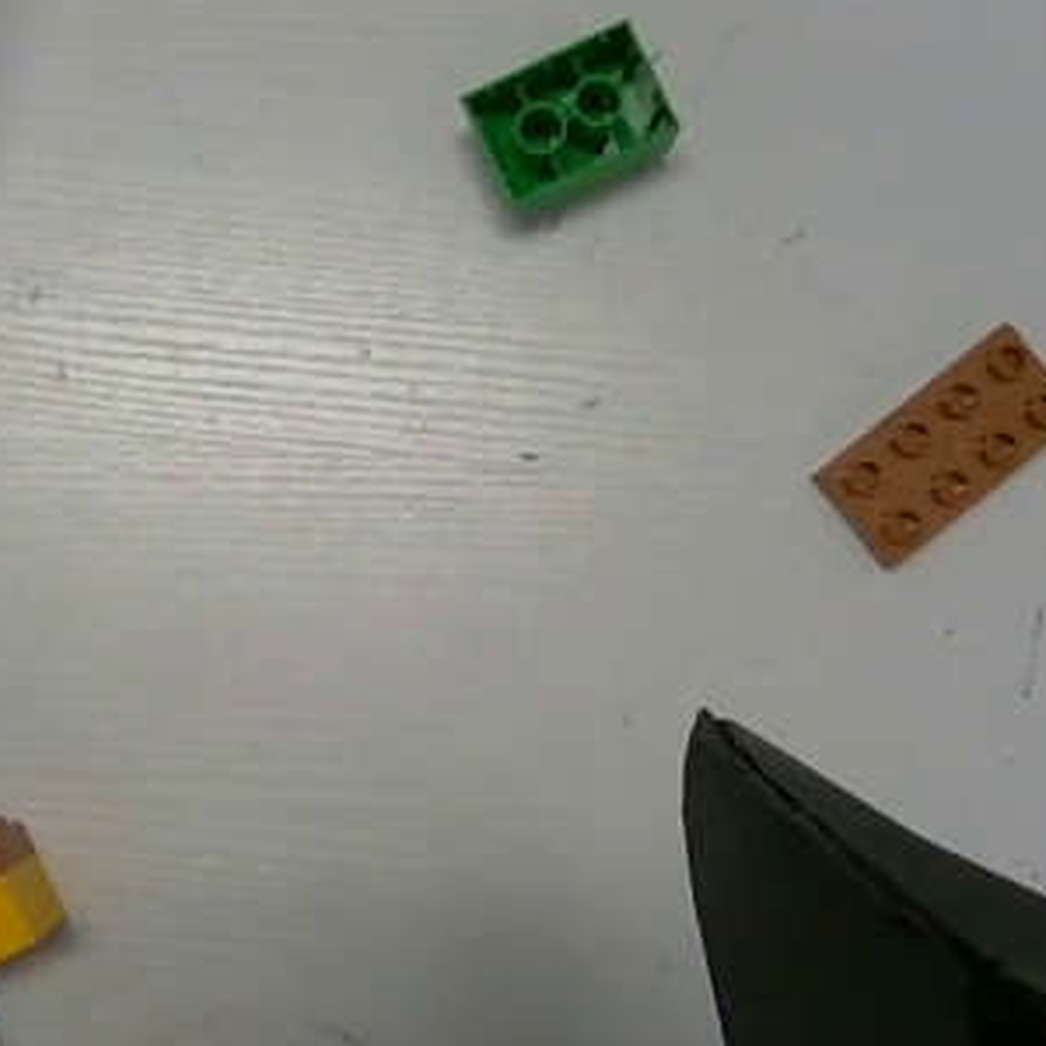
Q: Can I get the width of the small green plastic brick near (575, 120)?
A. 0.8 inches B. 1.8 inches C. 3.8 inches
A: B.
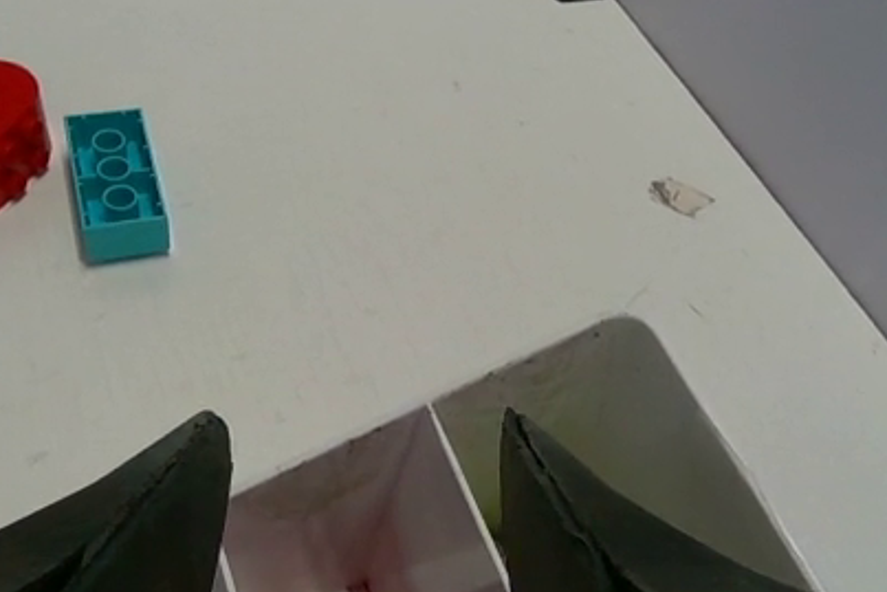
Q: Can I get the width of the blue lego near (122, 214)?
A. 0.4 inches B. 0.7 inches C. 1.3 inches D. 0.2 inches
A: C.
